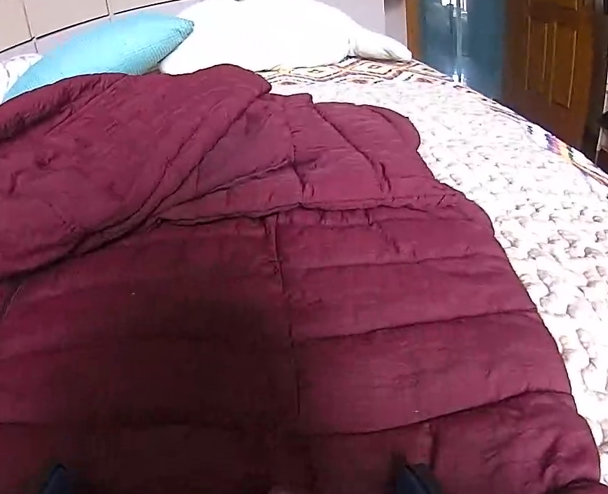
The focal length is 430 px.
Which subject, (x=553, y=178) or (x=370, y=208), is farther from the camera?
(x=553, y=178)

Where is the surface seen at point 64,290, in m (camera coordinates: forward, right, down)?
(0.174, -0.108, 0.016)

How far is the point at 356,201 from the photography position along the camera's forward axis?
22.2 centimetres

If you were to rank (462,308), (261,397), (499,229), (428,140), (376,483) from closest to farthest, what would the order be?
(376,483)
(261,397)
(462,308)
(499,229)
(428,140)

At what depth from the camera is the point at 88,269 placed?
0.611 feet

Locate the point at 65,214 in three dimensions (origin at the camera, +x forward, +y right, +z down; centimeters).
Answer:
(19.2, -11.7, -2.1)

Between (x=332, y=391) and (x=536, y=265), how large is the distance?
0.159m

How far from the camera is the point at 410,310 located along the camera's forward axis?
0.152 meters

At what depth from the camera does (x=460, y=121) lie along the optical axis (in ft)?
1.541

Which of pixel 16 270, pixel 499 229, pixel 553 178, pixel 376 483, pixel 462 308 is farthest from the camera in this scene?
pixel 553 178

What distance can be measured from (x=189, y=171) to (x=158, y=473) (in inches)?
6.23

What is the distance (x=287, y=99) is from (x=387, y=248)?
0.445ft

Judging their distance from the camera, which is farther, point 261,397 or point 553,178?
point 553,178

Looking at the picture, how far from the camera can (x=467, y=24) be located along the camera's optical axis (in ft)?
8.949

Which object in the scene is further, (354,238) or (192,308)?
(354,238)

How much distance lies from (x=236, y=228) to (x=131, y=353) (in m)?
0.087

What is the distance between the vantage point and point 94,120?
239 millimetres

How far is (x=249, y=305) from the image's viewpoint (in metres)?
0.160

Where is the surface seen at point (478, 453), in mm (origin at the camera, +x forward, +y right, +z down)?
(111, 55, 58)

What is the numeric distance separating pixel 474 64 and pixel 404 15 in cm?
80.1

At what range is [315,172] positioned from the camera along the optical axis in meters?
0.230

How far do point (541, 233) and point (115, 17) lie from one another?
7.051 feet

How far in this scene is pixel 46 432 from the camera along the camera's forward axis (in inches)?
4.32
